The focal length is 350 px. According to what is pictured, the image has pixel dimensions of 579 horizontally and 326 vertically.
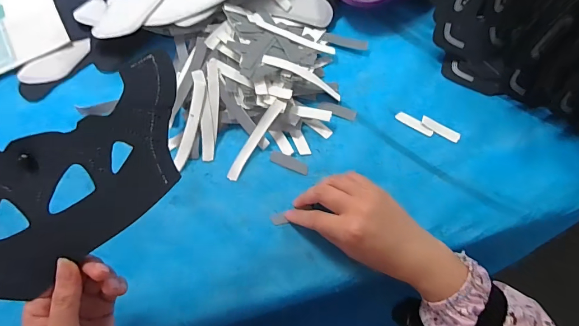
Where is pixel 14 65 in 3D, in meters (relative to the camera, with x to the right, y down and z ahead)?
(-0.358, -0.127, 0.451)

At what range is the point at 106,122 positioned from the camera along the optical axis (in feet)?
0.828

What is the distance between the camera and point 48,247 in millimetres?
252

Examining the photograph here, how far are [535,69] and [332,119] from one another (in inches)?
9.29

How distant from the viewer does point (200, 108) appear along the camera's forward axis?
16.00 inches

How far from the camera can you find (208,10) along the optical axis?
0.435 m

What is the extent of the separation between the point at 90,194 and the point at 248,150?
0.585 feet

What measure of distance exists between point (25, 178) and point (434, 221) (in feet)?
1.210

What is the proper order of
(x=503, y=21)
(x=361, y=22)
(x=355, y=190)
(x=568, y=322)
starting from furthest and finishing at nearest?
(x=568, y=322) → (x=361, y=22) → (x=503, y=21) → (x=355, y=190)

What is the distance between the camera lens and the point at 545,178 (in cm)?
38.4

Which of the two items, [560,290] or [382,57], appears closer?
[382,57]

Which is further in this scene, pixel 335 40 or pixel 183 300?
pixel 335 40

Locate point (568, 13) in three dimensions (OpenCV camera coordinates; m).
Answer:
(0.290, -0.156, 0.360)

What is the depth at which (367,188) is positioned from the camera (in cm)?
34.0

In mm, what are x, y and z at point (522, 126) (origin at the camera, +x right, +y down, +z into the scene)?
(273, -43, 407)

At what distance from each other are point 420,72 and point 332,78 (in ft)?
0.370

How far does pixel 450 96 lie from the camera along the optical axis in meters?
0.431

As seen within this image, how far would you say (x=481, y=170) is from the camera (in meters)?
0.393

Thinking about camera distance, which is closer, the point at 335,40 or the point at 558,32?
the point at 558,32

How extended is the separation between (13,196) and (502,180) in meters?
0.454

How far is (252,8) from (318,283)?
13.60 inches

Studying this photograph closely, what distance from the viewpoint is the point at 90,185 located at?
0.251 meters

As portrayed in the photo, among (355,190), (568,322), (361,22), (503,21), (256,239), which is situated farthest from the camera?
(568,322)
